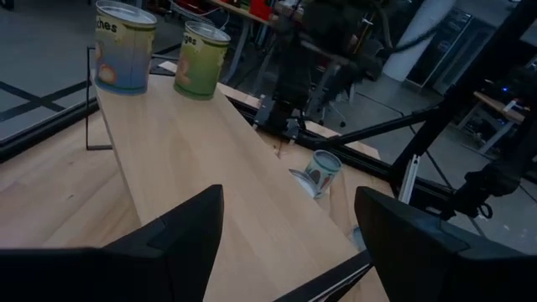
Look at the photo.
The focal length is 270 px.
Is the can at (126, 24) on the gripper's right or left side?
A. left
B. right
A
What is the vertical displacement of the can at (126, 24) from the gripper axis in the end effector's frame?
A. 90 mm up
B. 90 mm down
A
